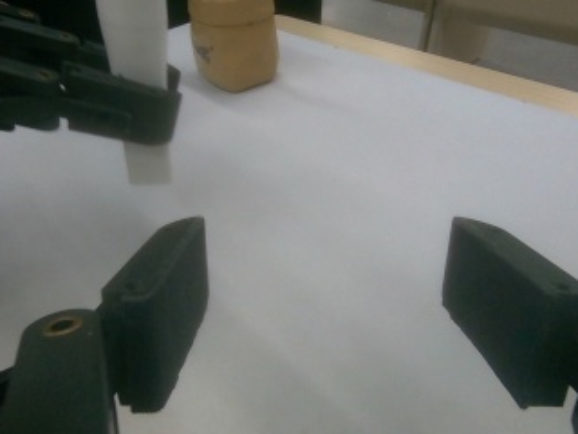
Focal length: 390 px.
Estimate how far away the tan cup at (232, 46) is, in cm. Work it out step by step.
Actual size ≈ 7.3 cm
Opposite edges: (194, 46), (277, 46)
Size in the image = 277 - 194 = 83 px
Distance = focal length × actual size / size in the image = 390 × 7.3 / 83 = 34.3 cm
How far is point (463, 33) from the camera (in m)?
1.781
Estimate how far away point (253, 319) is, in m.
0.186
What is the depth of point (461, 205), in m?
0.239
